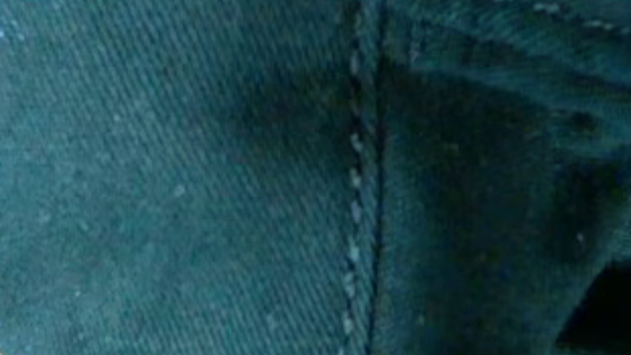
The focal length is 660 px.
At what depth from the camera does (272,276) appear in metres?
0.062

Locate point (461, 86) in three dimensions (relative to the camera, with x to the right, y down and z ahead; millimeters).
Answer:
(13, -8, 61)

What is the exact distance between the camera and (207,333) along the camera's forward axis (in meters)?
0.063

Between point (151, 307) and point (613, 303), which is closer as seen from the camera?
point (151, 307)

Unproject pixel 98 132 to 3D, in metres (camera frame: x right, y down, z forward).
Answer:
(-0.020, -0.004, 0.060)

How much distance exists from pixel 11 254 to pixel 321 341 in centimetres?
3.3

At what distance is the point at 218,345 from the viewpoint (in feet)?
0.208

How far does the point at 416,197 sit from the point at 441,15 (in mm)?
17

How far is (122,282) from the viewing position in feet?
0.211

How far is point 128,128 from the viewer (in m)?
0.059

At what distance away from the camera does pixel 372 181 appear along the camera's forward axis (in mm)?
61

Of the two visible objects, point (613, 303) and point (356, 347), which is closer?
point (356, 347)

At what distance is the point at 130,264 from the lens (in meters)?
0.064

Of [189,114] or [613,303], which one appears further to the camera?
[613,303]

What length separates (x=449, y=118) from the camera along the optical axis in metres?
0.062

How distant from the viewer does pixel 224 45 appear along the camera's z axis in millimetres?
57

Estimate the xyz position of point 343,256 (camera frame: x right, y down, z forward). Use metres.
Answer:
(0.003, 0.007, 0.062)

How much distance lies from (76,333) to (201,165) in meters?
0.023
